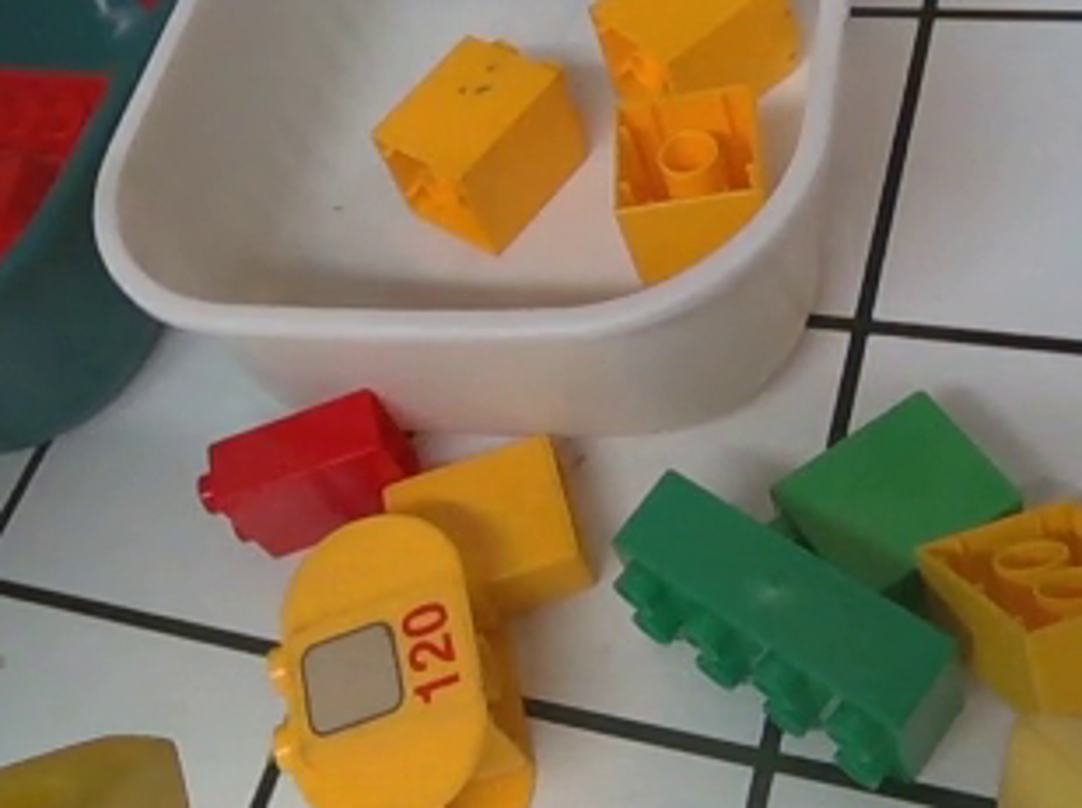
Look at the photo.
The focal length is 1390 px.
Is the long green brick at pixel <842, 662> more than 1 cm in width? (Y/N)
Y
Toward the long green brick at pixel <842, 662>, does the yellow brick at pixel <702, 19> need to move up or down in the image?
Down
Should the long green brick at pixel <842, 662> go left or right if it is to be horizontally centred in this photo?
Left
